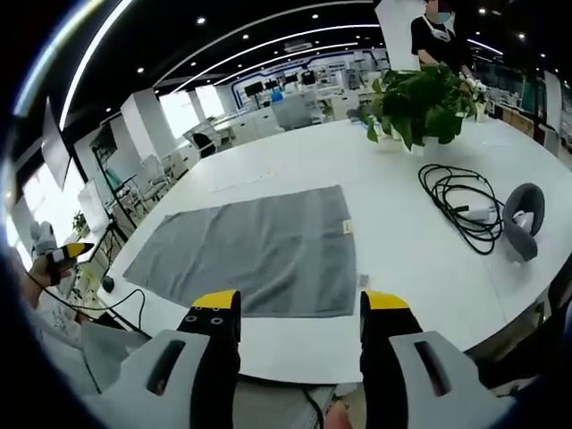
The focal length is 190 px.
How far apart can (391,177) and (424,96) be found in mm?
245

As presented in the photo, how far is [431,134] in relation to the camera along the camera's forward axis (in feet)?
1.234

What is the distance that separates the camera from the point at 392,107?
435 mm

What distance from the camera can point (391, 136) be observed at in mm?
653

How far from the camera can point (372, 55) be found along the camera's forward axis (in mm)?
4320

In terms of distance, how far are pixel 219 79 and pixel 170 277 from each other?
776.1cm

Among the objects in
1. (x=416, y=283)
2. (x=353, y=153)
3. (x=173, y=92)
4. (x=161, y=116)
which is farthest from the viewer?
(x=173, y=92)

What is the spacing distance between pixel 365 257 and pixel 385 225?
0.286ft

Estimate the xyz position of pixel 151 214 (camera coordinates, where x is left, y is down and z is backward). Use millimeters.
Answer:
(737, 25, -762)

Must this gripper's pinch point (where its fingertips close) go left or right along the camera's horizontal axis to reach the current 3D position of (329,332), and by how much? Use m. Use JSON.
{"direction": "right", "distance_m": 0.035}

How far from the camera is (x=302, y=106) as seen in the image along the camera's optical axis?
2317 mm

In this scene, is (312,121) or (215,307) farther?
(312,121)

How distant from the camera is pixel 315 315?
0.249 m

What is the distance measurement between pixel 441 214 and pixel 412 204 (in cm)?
7.3

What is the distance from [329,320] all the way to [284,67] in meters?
7.416

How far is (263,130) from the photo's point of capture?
273.0 centimetres

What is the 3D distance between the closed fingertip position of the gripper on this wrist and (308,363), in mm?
162

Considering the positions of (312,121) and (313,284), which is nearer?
(313,284)

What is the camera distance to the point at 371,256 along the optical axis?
302mm

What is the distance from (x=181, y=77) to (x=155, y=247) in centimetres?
614.0

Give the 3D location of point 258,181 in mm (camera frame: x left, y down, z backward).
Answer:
(130, -98, -648)

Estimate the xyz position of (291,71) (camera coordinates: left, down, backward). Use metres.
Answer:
(0.156, -4.870, -5.406)

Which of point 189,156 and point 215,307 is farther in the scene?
point 189,156

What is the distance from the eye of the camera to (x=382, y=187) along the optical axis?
441mm

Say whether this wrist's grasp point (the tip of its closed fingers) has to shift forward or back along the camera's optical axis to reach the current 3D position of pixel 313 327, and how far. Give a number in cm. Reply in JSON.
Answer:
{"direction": "forward", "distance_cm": 10.7}

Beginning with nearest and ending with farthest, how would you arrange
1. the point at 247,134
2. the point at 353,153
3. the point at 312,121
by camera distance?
the point at 353,153
the point at 312,121
the point at 247,134

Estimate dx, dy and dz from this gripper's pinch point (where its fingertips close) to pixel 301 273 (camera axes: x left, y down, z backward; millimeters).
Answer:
(2, 55, -187)
